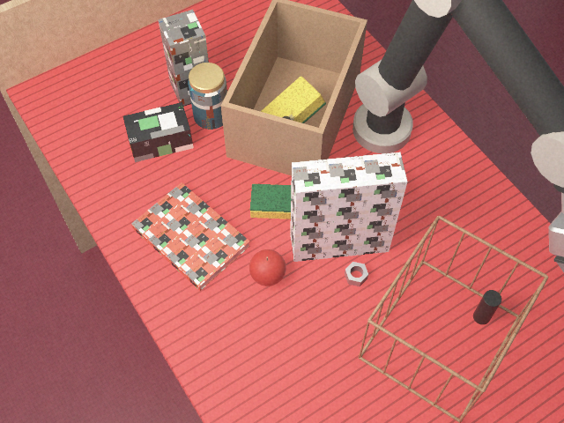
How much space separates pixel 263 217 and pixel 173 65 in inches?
13.99

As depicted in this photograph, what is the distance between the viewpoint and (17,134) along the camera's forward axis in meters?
2.55

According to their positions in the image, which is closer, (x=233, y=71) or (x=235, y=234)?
(x=235, y=234)

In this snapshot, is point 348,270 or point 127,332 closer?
point 348,270

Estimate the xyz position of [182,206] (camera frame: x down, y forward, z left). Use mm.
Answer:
(-9, 1487, 194)

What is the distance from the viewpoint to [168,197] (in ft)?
4.91

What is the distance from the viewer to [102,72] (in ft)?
5.53

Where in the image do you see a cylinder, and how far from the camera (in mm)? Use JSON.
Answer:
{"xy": [486, 307], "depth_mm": 1321}

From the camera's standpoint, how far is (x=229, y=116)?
4.741 feet

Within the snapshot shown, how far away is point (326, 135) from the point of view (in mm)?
1444

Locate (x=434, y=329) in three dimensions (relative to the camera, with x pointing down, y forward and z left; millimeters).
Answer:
(214, 1380, -276)

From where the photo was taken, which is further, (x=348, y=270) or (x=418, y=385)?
(x=348, y=270)

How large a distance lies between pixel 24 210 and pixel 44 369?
541 mm

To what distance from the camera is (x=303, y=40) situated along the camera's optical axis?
5.355 feet

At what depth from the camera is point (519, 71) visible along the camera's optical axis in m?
1.15

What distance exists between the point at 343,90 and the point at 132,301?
573 millimetres

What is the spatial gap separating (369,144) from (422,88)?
159 mm

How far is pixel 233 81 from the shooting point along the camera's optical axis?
1453mm
